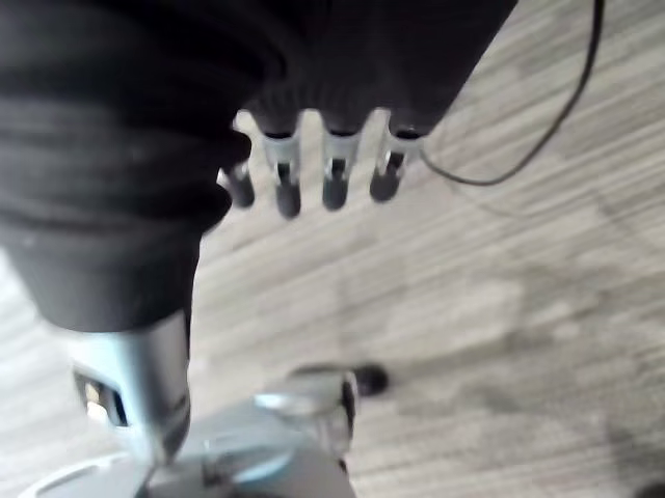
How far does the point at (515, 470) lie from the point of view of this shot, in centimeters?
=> Around 45.9 centimeters
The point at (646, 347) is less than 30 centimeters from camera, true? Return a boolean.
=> False
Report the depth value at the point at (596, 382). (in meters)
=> Around 0.441 meters
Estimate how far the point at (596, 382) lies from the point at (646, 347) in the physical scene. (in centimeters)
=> Around 8.0 centimeters
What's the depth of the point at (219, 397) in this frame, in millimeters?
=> Around 633 millimeters
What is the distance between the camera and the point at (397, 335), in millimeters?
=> Around 547 millimeters
